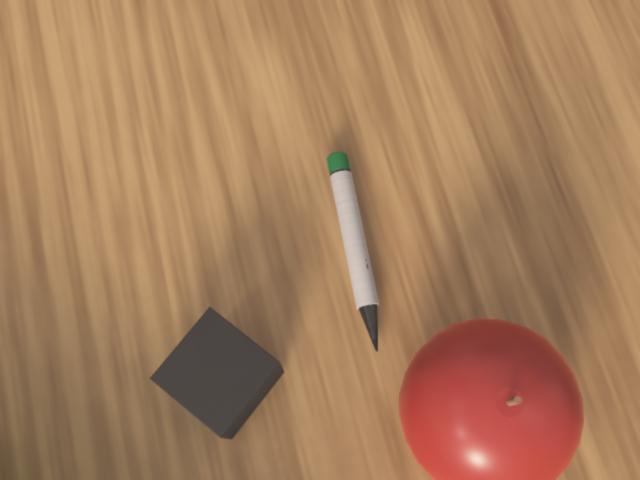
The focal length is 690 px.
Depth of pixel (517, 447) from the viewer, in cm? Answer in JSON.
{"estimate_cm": 23.5}
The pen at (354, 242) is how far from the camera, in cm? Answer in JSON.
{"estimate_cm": 31.1}
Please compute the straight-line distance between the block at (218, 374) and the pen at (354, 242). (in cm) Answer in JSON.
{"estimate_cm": 8.7}
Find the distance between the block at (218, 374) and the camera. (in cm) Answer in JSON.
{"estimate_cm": 26.8}
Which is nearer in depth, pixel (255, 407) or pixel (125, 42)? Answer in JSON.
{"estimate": "pixel (255, 407)"}
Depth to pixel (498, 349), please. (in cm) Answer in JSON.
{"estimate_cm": 24.7}
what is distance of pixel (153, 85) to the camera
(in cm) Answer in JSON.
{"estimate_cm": 34.7}
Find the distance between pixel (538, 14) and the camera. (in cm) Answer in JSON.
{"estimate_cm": 35.8}
